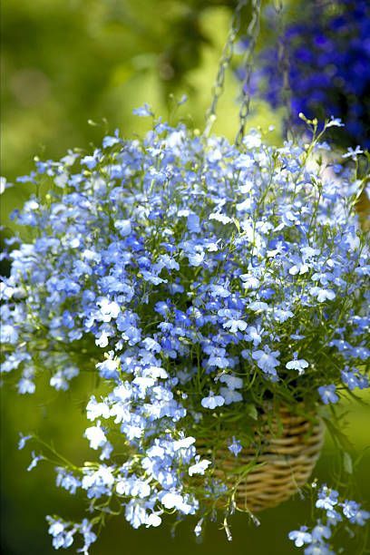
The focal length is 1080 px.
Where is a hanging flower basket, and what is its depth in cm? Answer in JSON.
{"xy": [268, 461], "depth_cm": 120.4}
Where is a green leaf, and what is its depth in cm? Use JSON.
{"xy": [338, 436], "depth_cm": 124.6}
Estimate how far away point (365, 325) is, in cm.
119.7
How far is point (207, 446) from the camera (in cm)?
121.5
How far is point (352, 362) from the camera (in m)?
1.211
